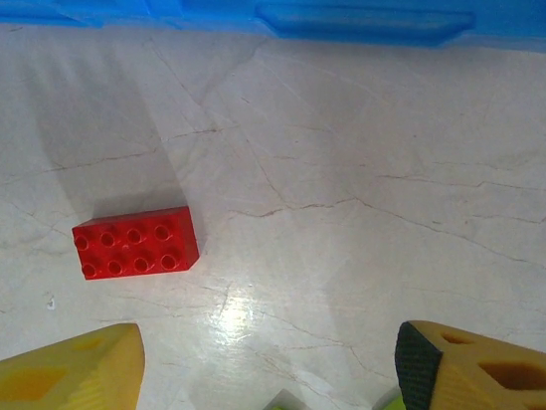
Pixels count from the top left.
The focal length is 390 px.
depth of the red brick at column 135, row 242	20.5 centimeters
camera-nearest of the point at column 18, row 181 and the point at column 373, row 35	The point at column 373, row 35
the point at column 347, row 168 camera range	20.2 centimeters
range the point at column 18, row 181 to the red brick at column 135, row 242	9.5 centimeters
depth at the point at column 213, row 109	20.5 centimeters
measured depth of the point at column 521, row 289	20.2 centimeters
